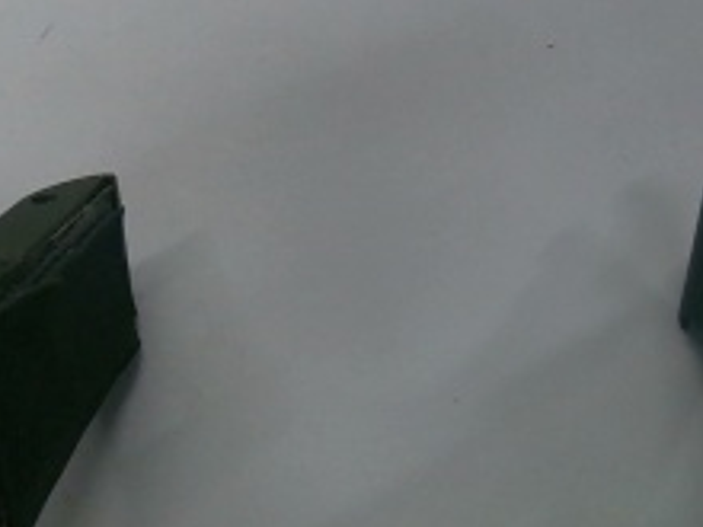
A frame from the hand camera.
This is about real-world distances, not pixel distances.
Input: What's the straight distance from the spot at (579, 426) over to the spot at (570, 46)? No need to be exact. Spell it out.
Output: Seven centimetres
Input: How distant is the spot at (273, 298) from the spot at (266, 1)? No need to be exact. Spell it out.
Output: Six centimetres
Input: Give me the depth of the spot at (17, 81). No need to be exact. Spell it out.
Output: Twelve centimetres
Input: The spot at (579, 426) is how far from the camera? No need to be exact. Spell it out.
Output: Ten centimetres
